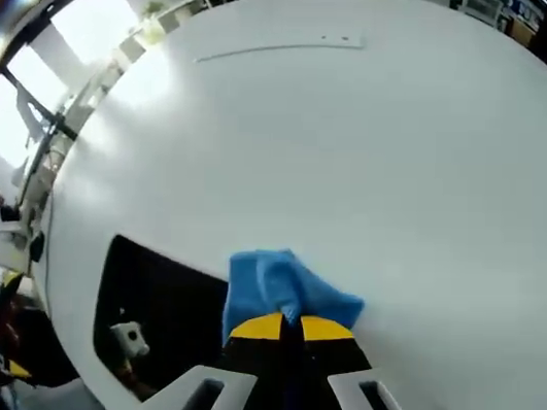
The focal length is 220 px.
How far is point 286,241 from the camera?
15.2 centimetres

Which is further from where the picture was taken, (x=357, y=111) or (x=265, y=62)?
(x=265, y=62)

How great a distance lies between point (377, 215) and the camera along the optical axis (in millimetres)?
141

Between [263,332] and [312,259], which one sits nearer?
[263,332]

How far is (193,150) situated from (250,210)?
105 mm

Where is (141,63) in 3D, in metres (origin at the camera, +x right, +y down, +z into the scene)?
(-0.437, -0.474, 0.506)

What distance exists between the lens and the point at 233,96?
0.791ft

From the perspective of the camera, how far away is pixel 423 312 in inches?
4.17

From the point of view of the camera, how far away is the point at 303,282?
4.42 inches

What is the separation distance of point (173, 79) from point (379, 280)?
0.433 m

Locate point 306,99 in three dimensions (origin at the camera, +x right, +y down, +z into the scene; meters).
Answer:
(0.033, -0.110, 0.206)

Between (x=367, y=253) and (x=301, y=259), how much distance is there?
1.78 inches

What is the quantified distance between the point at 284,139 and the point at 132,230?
18.4cm

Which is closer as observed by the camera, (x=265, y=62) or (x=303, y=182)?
(x=303, y=182)

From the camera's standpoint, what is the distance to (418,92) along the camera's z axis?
7.01 inches

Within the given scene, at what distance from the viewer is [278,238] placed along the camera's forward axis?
15.4 cm

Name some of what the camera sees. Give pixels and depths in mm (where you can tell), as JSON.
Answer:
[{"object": "dark mirror", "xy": [157, 305]}, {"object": "blue cloth", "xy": [280, 284], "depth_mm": 112}]

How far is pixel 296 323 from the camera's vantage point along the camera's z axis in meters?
0.101
